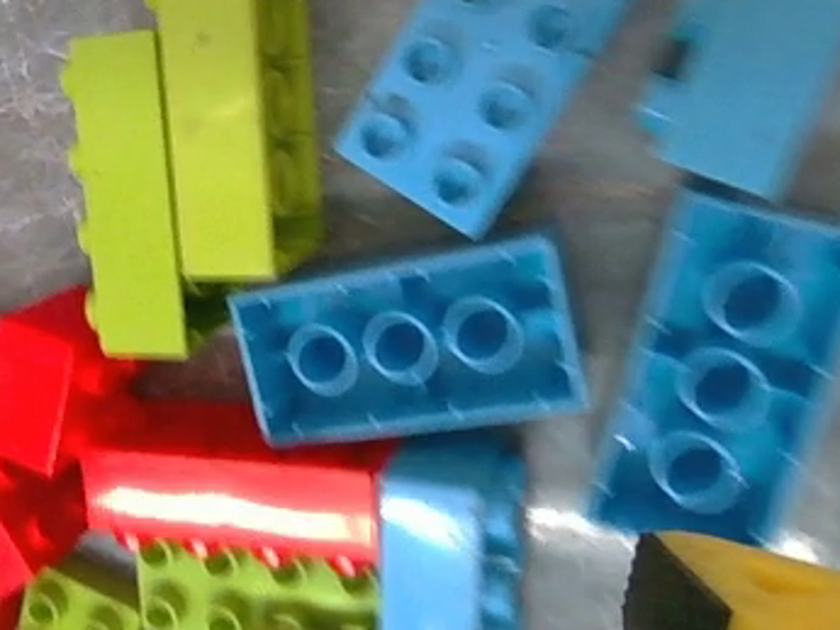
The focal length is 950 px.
Input: After rotating the image a quarter turn to the left, would the red brick at (237, 499) sit above or below the upright blue brick at (439, 614)? Answer in JSON.
Output: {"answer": "below"}
Input: If the arm slides the red brick at (237, 499) to the left in the image, does that move it away from or toward the upright blue brick at (439, 614)? Answer in JSON.
Output: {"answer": "away from"}
